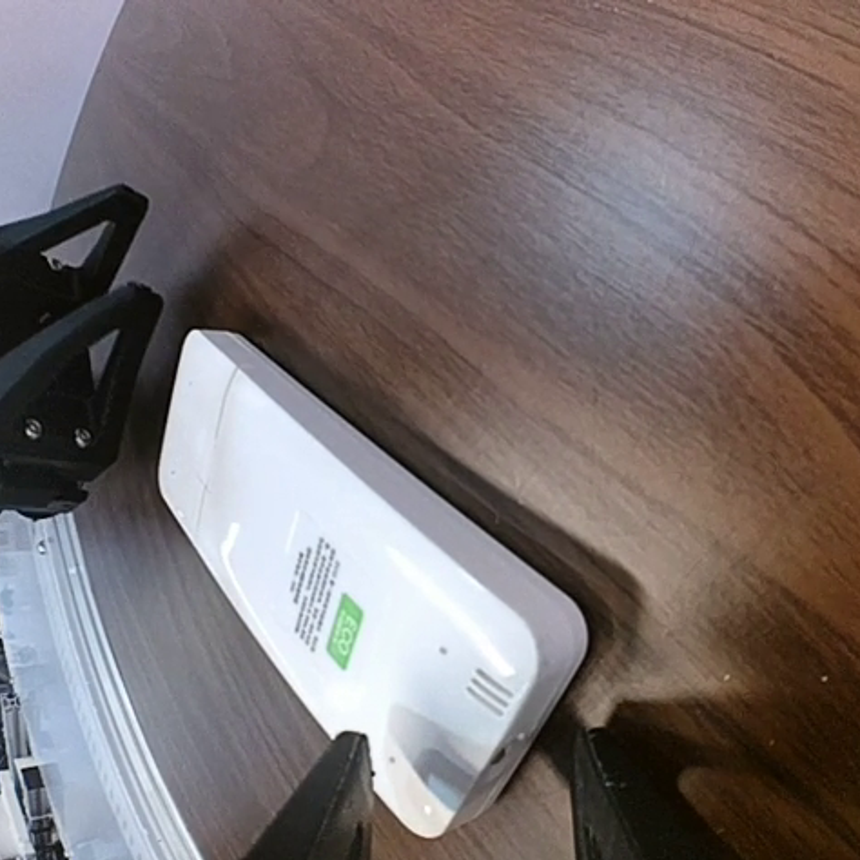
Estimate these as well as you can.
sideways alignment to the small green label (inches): left: 0.9
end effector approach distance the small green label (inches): 0.9
